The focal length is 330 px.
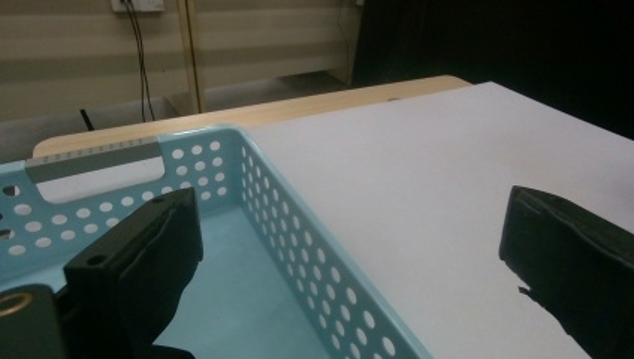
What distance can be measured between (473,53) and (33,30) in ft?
4.882

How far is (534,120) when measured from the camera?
553 millimetres

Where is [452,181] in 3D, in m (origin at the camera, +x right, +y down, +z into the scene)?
(0.161, 0.002, 0.387)

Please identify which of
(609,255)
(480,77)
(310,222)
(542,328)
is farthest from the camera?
(480,77)

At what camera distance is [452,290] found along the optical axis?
10.43 inches

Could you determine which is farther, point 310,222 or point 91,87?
point 91,87

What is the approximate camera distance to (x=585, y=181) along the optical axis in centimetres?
41.8

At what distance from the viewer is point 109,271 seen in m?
0.058

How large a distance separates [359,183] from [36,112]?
134.9 cm

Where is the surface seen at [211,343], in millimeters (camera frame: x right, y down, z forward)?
(-69, 107, 211)

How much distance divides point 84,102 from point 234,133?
4.218 ft

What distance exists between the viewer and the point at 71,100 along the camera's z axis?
1.198m

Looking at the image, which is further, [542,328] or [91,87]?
[91,87]

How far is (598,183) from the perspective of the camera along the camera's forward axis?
41.7 cm

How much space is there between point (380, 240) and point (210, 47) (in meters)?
1.369

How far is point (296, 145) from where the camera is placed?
16.21 inches

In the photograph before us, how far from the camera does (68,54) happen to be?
3.649 ft

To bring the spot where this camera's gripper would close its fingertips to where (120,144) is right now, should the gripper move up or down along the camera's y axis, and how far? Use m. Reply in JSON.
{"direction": "up", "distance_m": 0.033}

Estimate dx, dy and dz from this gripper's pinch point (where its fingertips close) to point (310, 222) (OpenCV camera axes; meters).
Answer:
(-0.014, 0.017, 0.078)

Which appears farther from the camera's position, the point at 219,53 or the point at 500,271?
the point at 219,53

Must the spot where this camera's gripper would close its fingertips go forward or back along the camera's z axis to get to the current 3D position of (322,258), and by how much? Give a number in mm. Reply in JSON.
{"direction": "forward", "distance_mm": 74}

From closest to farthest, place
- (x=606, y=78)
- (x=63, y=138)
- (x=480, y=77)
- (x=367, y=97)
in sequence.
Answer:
(x=63, y=138), (x=367, y=97), (x=606, y=78), (x=480, y=77)

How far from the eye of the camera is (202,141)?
0.855 ft

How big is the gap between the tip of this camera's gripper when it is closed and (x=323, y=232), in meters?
0.074

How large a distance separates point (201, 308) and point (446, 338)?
177 mm

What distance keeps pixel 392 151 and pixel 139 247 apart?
38.7cm

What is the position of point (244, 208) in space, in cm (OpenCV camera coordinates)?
(-6.6, 2.6, 29.7)
